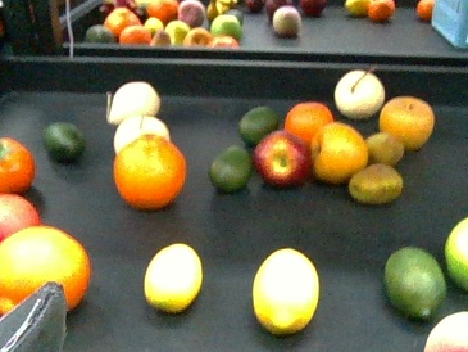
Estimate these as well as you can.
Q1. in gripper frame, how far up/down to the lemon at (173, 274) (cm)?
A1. down 27.0 centimeters

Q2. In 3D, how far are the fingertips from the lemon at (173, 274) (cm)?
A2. 43.3 centimeters

